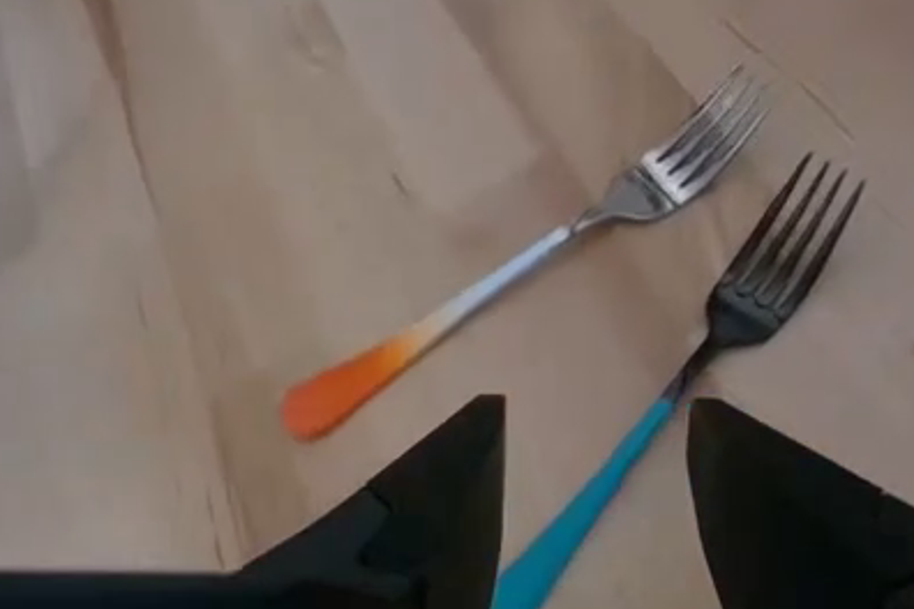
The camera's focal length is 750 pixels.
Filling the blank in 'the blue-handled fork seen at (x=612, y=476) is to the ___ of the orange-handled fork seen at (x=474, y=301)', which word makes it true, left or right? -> right
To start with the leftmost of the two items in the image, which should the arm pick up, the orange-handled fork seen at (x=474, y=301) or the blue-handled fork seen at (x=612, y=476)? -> the orange-handled fork
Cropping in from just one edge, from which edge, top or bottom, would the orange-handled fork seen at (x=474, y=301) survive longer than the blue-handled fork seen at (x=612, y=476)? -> bottom
